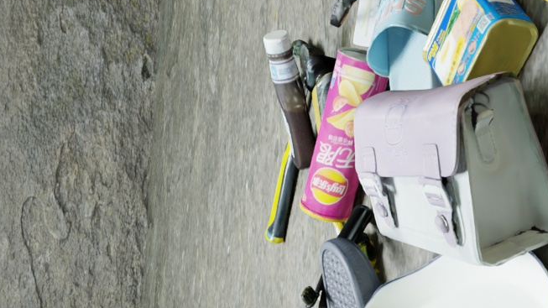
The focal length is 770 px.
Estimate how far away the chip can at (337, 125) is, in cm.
96.8
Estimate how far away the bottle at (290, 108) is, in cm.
108.9
